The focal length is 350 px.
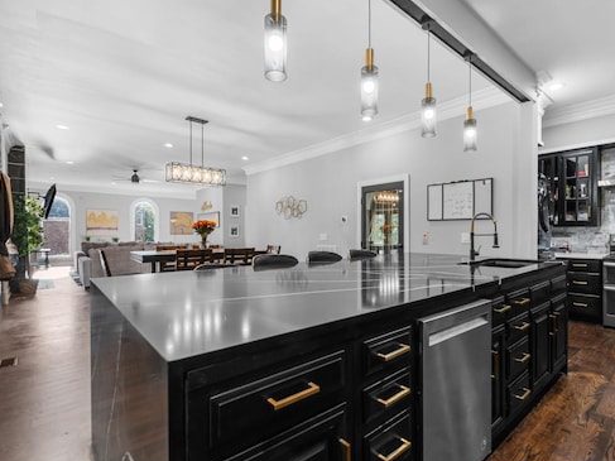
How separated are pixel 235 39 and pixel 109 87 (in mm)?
1885

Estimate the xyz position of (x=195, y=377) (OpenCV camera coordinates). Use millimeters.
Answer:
(-222, 292, 698)

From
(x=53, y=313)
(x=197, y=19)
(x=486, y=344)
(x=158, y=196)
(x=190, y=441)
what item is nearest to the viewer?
(x=190, y=441)

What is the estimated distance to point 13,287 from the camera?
620 centimetres

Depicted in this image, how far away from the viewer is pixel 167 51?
10.4 feet

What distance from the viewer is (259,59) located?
3.28 meters

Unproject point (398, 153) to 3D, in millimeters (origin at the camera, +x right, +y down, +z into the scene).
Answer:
(1327, -1109, 5018)

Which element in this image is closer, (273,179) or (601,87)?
(601,87)

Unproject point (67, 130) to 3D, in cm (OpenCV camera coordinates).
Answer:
(-373, -155, 565)

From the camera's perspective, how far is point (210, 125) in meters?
5.29

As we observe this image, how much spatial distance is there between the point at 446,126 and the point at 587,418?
3.43 meters

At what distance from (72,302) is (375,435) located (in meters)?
5.94

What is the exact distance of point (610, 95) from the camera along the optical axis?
4028mm

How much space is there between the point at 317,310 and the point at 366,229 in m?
4.49

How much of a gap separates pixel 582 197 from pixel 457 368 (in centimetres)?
431

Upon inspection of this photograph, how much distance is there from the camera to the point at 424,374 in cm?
125

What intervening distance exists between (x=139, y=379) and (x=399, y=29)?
298 centimetres

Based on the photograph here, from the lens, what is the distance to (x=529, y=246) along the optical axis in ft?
11.9

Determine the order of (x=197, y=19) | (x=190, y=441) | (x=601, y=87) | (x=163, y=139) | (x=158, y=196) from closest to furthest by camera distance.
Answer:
(x=190, y=441)
(x=197, y=19)
(x=601, y=87)
(x=163, y=139)
(x=158, y=196)

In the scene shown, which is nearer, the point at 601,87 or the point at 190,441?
the point at 190,441

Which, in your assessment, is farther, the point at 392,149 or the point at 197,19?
the point at 392,149

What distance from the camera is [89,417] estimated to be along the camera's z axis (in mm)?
2174

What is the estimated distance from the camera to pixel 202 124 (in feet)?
17.1
